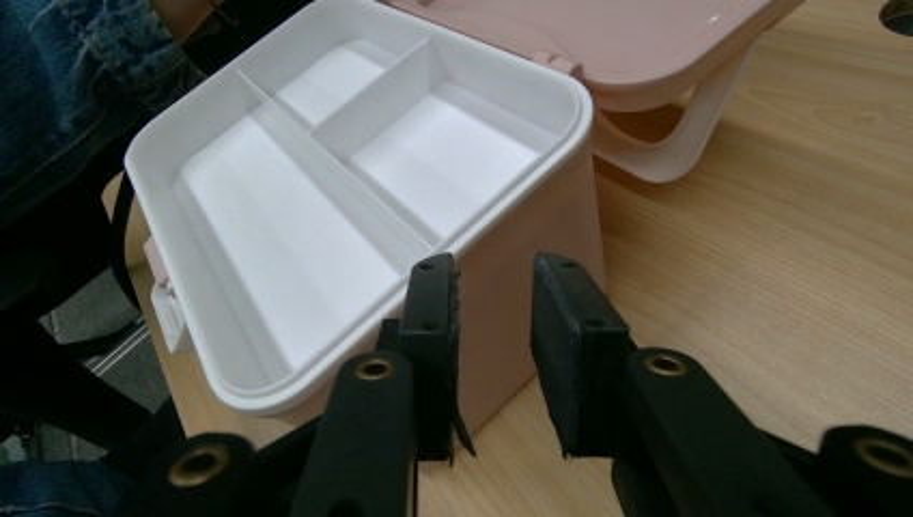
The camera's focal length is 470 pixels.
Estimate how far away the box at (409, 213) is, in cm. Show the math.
True span ~ 20.6 cm
Edges: (143, 204), (597, 221)
Span in pixels = sqrt((597 - 143)**2 + (221 - 204)**2) = 454 px
Distance = focal length * true span / span in pixels = 470 * 20.6 / 454 = 21.3 cm
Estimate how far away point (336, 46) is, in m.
0.291
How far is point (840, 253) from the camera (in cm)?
22.7
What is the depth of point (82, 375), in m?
0.505
